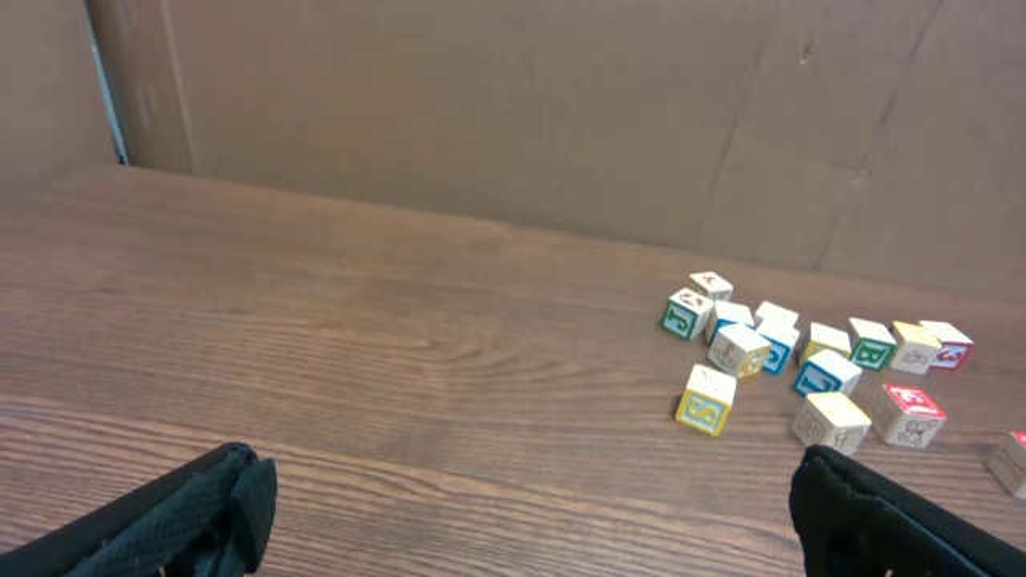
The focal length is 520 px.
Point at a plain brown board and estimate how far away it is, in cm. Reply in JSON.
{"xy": [932, 233], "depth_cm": 57.6}
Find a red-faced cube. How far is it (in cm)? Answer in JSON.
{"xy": [906, 414], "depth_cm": 35.1}
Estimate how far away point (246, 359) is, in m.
0.359
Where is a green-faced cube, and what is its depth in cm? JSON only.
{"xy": [685, 314], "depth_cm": 43.7}
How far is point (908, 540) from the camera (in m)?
0.066
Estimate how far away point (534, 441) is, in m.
0.327
